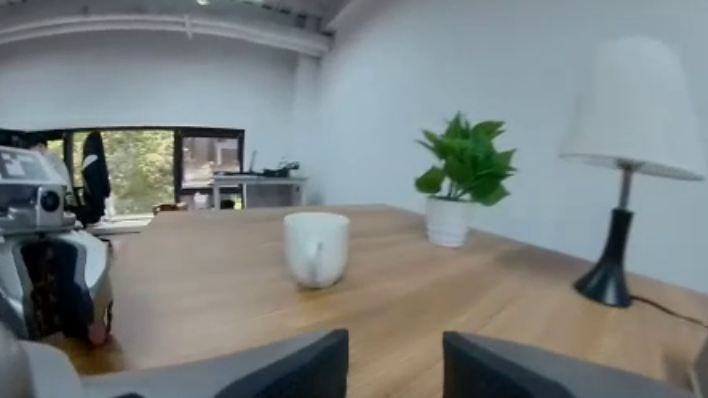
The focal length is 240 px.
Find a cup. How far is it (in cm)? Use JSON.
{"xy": [314, 237], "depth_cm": 25.9}
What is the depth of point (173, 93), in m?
2.424
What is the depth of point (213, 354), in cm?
15.1
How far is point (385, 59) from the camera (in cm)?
176.5
